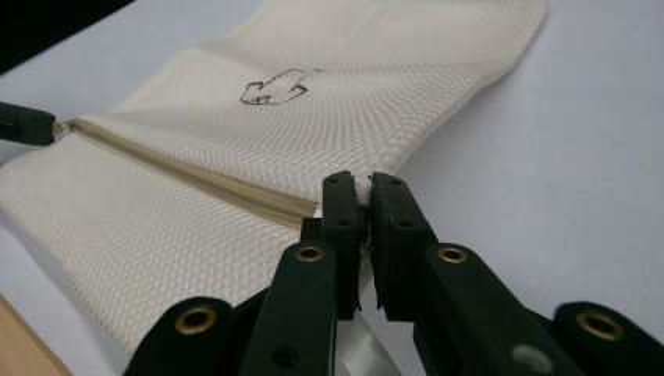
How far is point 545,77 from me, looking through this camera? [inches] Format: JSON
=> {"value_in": 9.1}
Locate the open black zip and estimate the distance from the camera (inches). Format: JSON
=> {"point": null, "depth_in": null}
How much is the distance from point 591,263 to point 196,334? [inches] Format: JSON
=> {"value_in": 6.5}
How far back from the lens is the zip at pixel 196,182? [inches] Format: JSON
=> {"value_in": 7.3}
